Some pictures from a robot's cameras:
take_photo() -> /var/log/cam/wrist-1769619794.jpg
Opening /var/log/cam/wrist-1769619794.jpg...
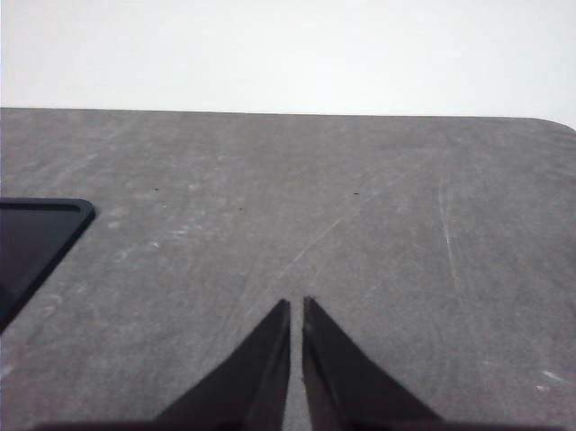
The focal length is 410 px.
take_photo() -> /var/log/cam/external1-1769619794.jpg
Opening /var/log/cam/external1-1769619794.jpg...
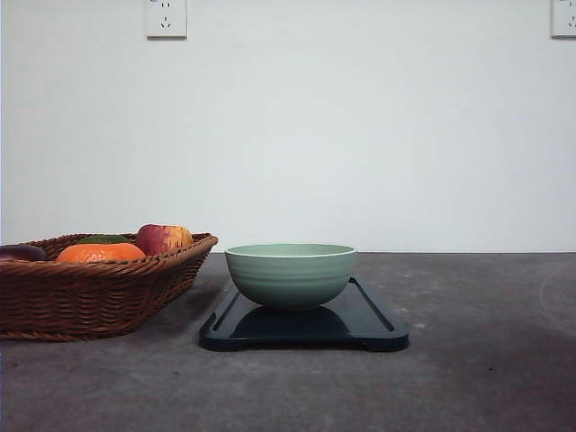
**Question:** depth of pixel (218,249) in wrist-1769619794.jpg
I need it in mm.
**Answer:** The camera is separated from pixel (218,249) in wrist-1769619794.jpg by 366 mm.

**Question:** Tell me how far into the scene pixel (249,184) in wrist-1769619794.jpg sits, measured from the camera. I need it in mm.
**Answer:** From where the picture was taken, pixel (249,184) in wrist-1769619794.jpg is about 477 mm away.

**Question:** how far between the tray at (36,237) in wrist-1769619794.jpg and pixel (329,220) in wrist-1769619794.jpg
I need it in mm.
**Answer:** Between the tray at (36,237) in wrist-1769619794.jpg and pixel (329,220) in wrist-1769619794.jpg, the distance is 271 mm.

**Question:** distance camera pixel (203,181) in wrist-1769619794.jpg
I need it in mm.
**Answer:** Pixel (203,181) in wrist-1769619794.jpg appears at a camera distance of 481 mm.

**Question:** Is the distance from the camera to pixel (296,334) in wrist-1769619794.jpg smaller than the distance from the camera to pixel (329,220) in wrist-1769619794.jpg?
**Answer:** Yes.

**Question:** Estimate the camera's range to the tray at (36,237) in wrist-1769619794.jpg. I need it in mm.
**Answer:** The estimated depth of the tray at (36,237) in wrist-1769619794.jpg from the camera is 368 mm.

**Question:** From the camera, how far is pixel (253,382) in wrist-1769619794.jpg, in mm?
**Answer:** Pixel (253,382) in wrist-1769619794.jpg appears at a camera distance of 78 mm.

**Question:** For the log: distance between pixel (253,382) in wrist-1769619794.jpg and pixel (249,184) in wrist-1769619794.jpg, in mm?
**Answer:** The real-world distance between pixel (253,382) in wrist-1769619794.jpg and pixel (249,184) in wrist-1769619794.jpg is approximately 408 mm.

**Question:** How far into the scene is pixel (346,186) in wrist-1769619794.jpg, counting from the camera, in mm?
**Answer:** The camera depth at pixel (346,186) in wrist-1769619794.jpg is 478 mm.

